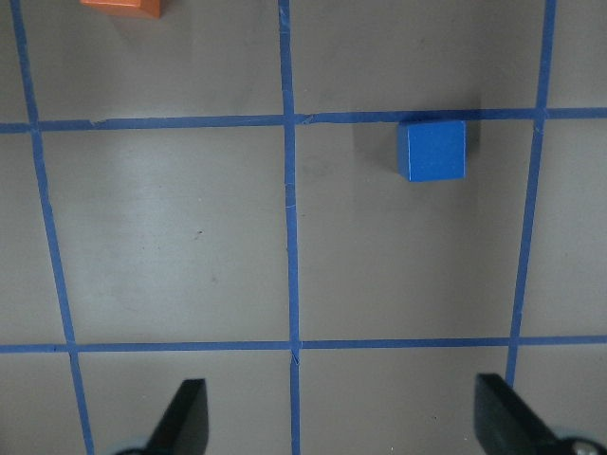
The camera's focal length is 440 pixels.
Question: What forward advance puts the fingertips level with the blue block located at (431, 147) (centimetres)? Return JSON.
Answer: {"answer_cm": 22.8}

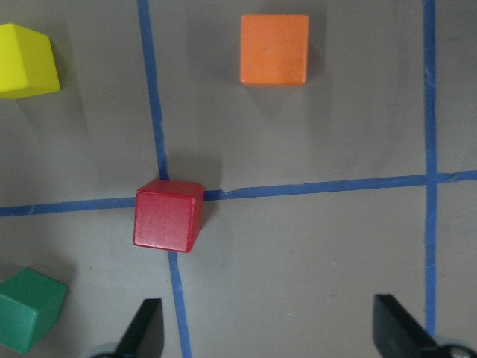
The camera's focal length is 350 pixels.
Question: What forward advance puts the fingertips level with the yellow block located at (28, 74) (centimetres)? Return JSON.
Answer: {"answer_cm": 13.0}

